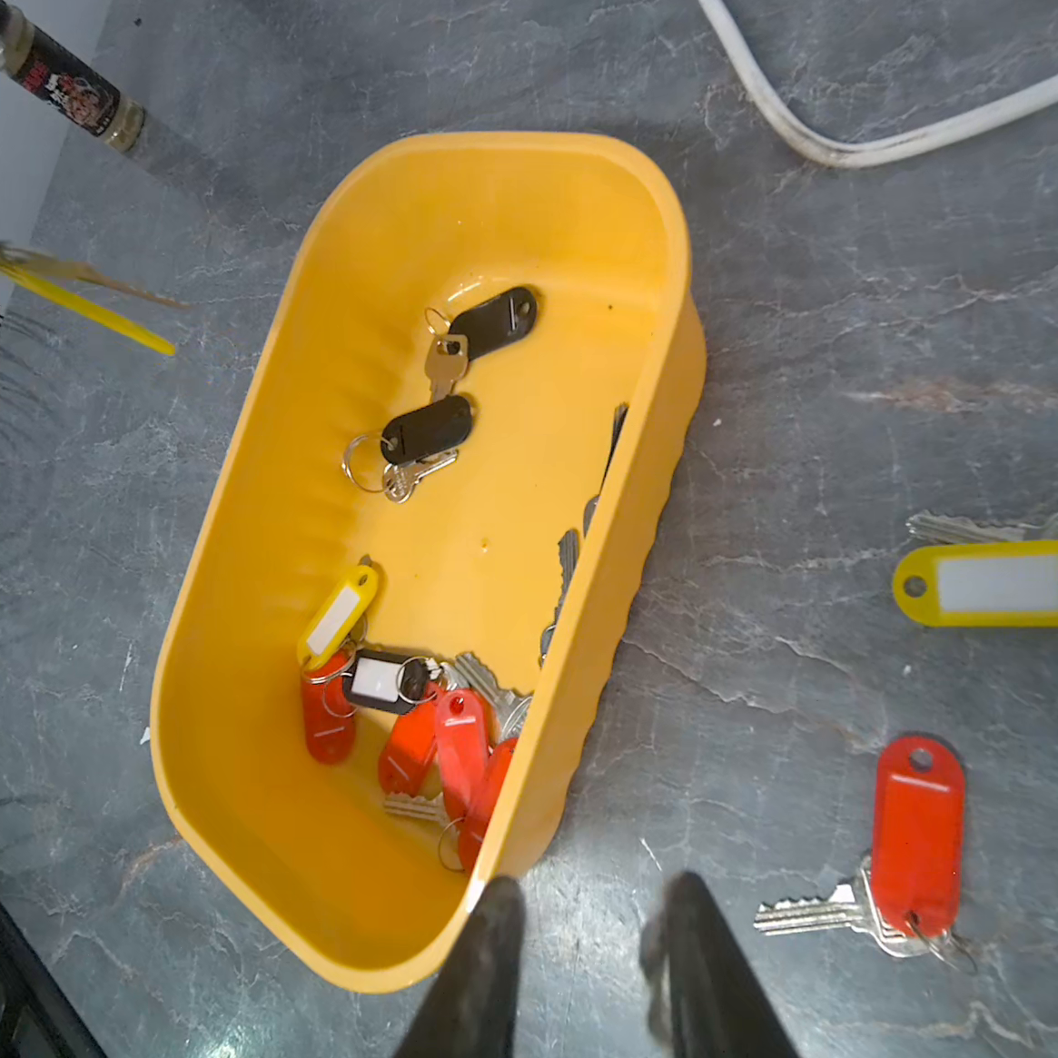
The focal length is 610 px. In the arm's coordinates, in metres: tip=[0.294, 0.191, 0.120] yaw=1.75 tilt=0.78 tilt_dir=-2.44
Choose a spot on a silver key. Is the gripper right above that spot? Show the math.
Silver key: at (469, 667)
Where the gripper would land: (753, 780)
Offset right in the image ≈ -0.109 m
Offset up in the image ≈ 0.033 m
Image right, in the arm's axes = (cos(yaw), sin(yaw)) = (cos(1.75), sin(1.75)) = (-0.178, 0.984)
Image up, in the arm's axes = (-sin(yaw), cos(yaw)) = (-0.984, -0.178)
Move = offset right · image right + offset up · image up = -0.109 · (-0.178, 0.984) + 0.033 · (-0.984, -0.178) = (-0.013, -0.113) m
Goal = tip + move = (0.294, 0.191) + (-0.013, -0.113) = (0.281, 0.078) m
Length of the move = √((-0.013)² + (-0.113)²) = 0.114 m
Lined up (within 0.02 m)? 0.114 ≥ 0.02, so no
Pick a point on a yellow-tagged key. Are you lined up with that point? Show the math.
Yellow-tagged key: at (1020, 584)
Where the gripper would land: (753, 780)
Offset right in the image ≈ 0.076 m
Offset up in the image ≈ 0.054 m
Image right, in the arm's axes = (cos(yaw), sin(yaw)) = (cos(1.75), sin(1.75)) = (-0.178, 0.984)
Image up, in the arm's axes = (-sin(yaw), cos(yaw)) = (-0.984, -0.178)
Move = offset right · image right + offset up · image up = 0.076 · (-0.178, 0.984) + 0.054 · (-0.984, -0.178) = (-0.067, 0.065) m
Goal = tip + move = (0.294, 0.191) + (-0.067, 0.065) = (0.227, 0.256) m
Length of the move = √((-0.067)² + 0.065²) = 0.093 m
Lined up (within 0.02 m)? 0.093 ≥ 0.02, so no
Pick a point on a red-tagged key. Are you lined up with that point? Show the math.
Red-tagged key: at (916, 830)
Where the gripper would land: (753, 780)
Offset right in the image ≈ 0.045 m
Offset up in the image ≈ -0.008 m
Image right, in the arm's axes = (cos(yaw), sin(yaw)) = (cos(1.75), sin(1.75)) = (-0.178, 0.984)
Image up, in the arm's axes = (-sin(yaw), cos(yaw)) = (-0.984, -0.178)
Move = offset right · image right + offset up · image up = 0.045 · (-0.178, 0.984) + (-0.008) · (-0.984, -0.178) = (0.000, 0.046) m
Goal = tip + move = (0.294, 0.191) + (0.000, 0.046) = (0.294, 0.237) m
Length of the move = √(0.000² + 0.046²) = 0.046 m
Lined up (within 0.02 m)? 0.046 ≥ 0.02, so no
